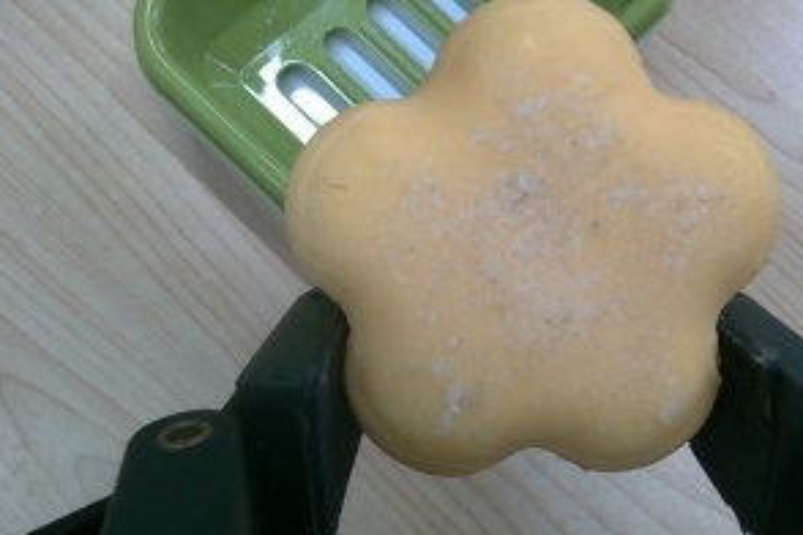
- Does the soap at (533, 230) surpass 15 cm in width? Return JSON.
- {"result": false}
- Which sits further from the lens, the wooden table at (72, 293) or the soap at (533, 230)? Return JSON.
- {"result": "wooden table"}
